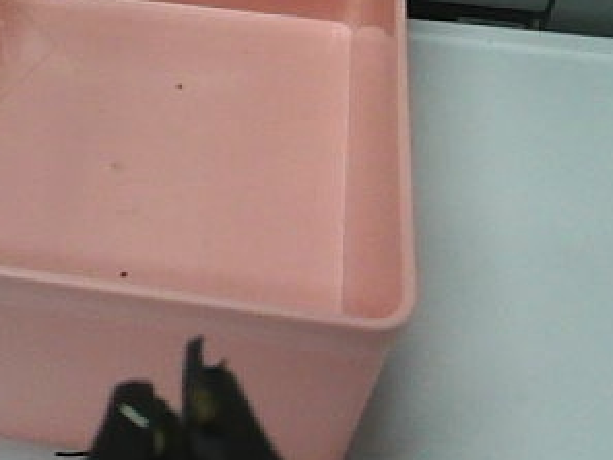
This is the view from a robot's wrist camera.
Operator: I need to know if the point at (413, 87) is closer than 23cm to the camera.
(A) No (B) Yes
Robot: A
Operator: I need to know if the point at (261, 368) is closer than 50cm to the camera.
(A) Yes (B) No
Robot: A
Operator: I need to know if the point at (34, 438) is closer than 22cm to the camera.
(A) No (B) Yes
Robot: A
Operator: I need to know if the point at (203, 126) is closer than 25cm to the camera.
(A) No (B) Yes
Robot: A
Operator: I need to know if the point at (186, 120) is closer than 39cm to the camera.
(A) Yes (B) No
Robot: B
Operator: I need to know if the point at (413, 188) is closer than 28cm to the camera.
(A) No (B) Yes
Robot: A
